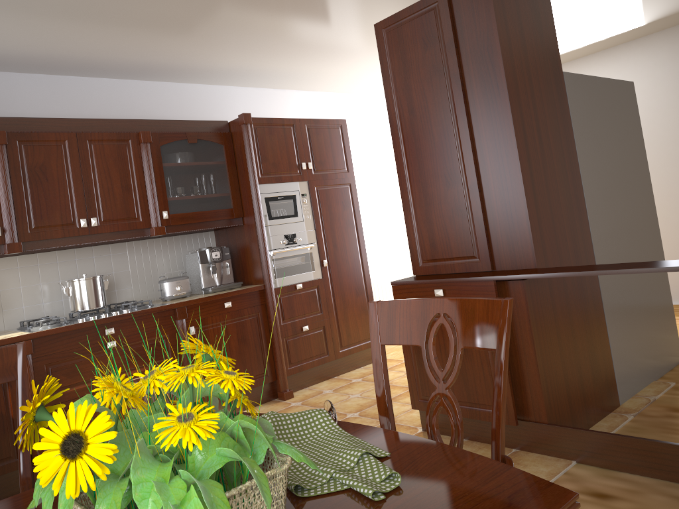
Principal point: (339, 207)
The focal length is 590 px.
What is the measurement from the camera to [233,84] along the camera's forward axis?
487 cm

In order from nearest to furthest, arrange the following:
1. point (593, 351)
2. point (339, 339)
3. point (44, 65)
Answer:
1. point (593, 351)
2. point (44, 65)
3. point (339, 339)

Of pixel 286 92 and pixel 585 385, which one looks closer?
pixel 585 385

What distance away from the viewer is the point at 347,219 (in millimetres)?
4784

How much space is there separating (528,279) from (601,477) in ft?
2.68

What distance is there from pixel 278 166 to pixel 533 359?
2.45 m

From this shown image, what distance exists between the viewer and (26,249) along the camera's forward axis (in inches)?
131

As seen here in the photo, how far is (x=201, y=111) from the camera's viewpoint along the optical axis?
4.69 meters

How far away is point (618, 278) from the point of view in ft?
10.4

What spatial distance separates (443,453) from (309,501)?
0.21 meters

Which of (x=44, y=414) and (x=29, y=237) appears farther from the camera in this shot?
(x=29, y=237)

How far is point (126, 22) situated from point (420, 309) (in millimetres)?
2832

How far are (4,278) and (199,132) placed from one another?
5.06ft

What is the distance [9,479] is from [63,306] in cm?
111

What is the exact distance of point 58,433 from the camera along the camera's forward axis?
56 centimetres

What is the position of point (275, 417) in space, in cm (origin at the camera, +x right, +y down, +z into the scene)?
(-11, 35, 97)

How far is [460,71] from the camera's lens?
2.85 metres

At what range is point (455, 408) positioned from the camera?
41.6 inches

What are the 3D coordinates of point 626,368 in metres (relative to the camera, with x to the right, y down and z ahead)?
(1.52, 0.85, 3.10)

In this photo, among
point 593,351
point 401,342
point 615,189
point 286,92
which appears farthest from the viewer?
point 286,92

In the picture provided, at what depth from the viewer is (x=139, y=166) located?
380 cm

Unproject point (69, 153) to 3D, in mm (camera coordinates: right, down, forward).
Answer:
(-1623, -326, 3529)

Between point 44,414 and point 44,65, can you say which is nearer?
point 44,414
